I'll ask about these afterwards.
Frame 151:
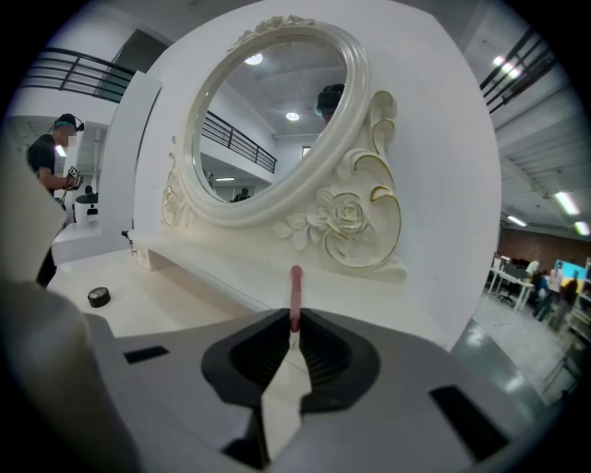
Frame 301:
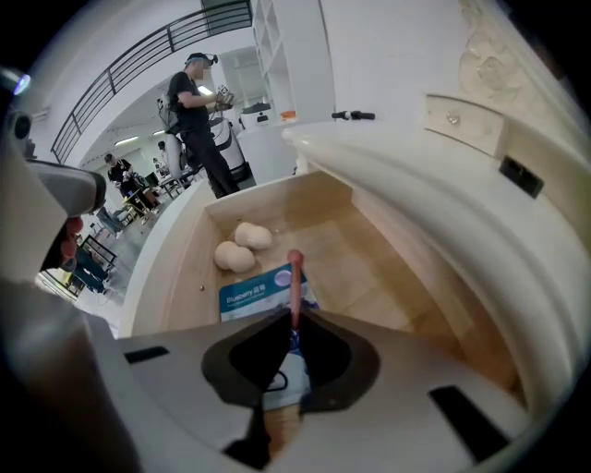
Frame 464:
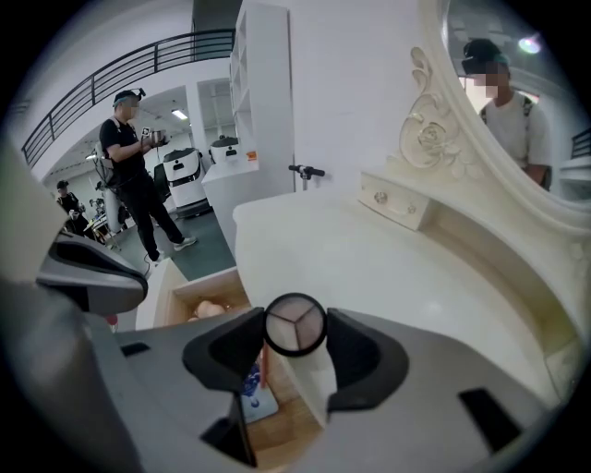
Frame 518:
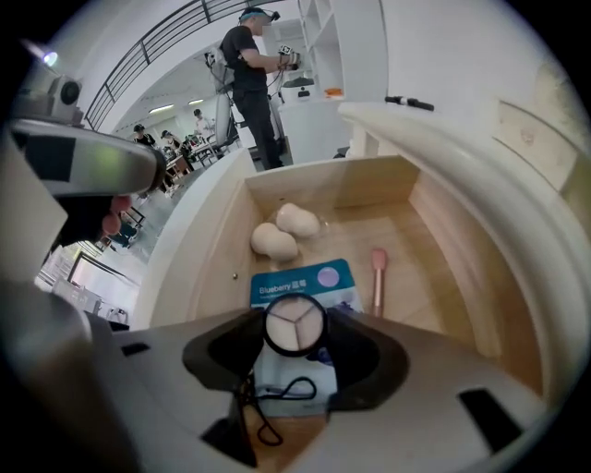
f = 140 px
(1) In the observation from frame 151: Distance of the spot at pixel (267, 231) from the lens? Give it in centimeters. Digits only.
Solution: 25.5
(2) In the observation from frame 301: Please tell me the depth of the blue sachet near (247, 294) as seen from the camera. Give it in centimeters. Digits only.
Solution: 16.5
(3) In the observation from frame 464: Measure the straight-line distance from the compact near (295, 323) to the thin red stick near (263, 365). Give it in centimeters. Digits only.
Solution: 18.5
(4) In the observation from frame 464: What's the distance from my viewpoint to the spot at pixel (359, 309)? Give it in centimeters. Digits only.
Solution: 13.0
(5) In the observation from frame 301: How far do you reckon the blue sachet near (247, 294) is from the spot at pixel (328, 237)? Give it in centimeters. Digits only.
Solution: 13.9
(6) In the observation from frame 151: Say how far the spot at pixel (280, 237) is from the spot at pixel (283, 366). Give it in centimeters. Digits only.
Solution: 19.6
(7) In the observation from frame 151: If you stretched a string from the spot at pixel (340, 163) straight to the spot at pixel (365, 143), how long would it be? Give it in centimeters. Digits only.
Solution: 5.3
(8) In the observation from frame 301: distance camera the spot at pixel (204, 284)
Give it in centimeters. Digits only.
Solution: 14.3
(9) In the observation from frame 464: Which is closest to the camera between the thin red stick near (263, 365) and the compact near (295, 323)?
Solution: compact
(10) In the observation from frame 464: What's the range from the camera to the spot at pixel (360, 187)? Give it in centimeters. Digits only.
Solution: 31.5
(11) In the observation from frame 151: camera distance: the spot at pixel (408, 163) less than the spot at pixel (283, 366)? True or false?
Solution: False
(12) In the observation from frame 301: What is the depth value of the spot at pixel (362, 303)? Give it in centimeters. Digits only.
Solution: 13.8
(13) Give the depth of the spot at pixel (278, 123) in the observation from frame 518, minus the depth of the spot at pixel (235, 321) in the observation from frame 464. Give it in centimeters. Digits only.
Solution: 179.1
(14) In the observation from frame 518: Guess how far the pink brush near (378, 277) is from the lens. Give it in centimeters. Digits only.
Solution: 13.3
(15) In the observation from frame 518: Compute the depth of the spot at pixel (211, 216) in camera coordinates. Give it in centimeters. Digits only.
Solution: 11.1
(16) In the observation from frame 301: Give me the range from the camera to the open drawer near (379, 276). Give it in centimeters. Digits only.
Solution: 15.3
